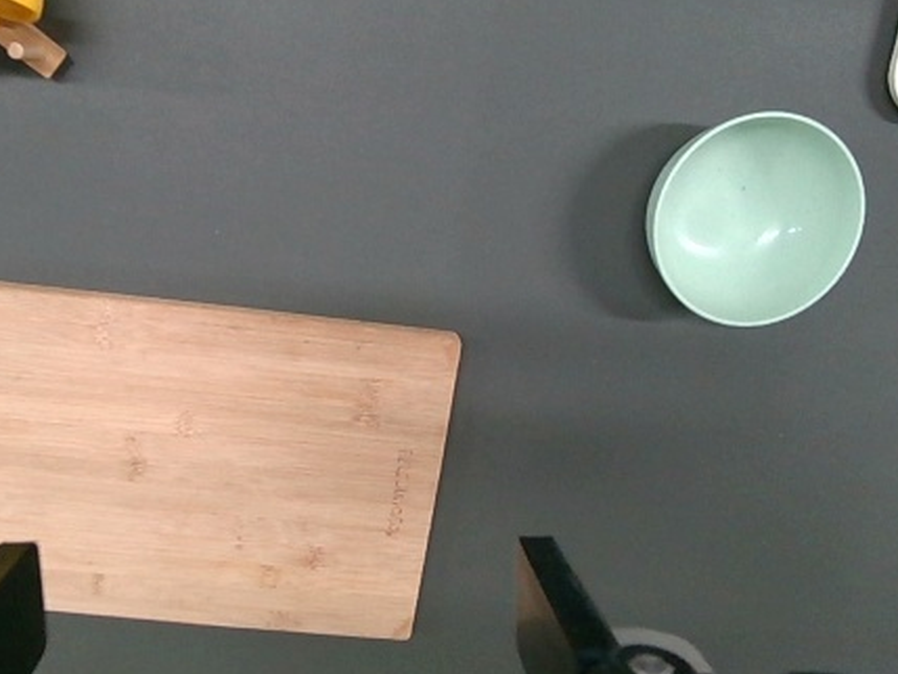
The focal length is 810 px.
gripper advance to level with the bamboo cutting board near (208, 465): 39.5 centimeters
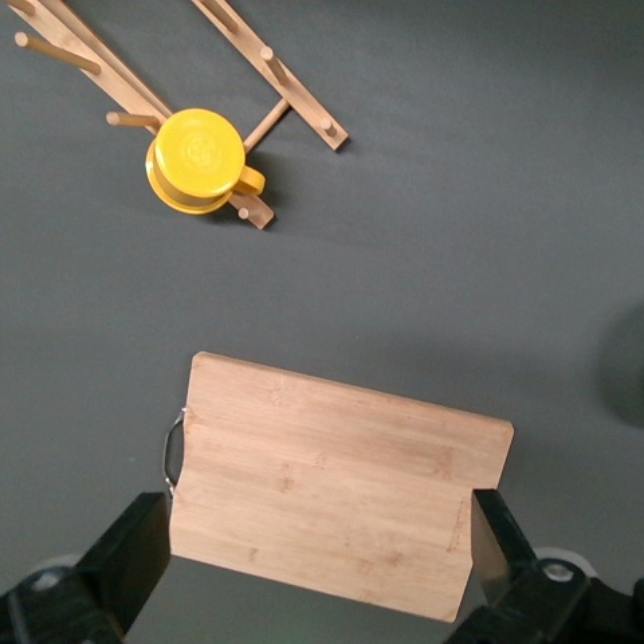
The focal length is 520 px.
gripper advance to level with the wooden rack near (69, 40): 27.7 centimeters
